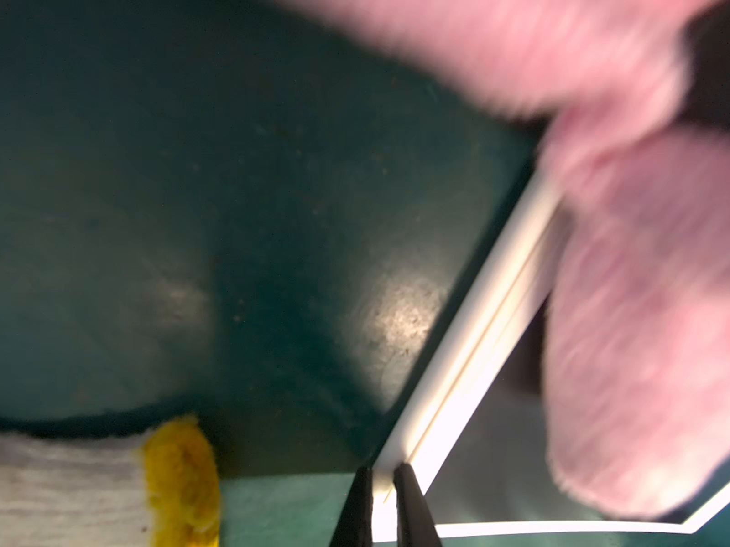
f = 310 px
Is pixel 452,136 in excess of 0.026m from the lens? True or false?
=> true
